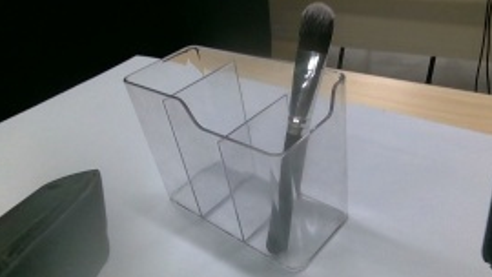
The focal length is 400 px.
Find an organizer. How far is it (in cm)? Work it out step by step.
Location: (208, 93)
Endpoints: (147, 140), (345, 176)
Span in pixels = sqrt((345 - 147)**2 + (176 - 140)**2) = 201 px
True span ~ 13.1 cm
Depth = focal length * true span / span in pixels = 400 * 13.1 / 201 = 26.1 cm
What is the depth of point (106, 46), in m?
0.866
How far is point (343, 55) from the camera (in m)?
2.077
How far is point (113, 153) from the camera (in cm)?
37.0
